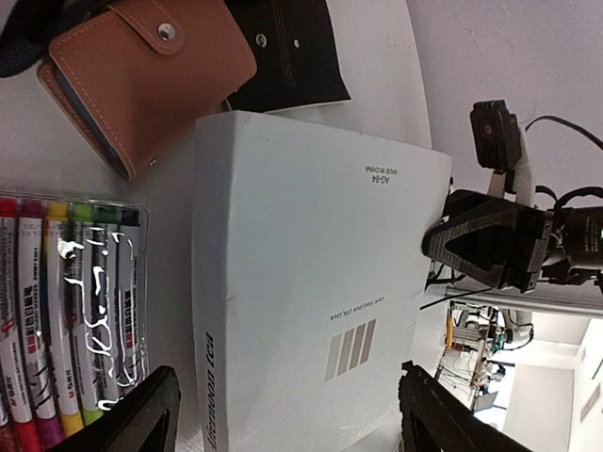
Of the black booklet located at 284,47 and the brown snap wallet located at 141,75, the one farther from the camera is the black booklet.
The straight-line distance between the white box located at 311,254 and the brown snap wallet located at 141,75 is 11.3 cm.
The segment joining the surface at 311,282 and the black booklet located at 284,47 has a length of 18.4 cm.
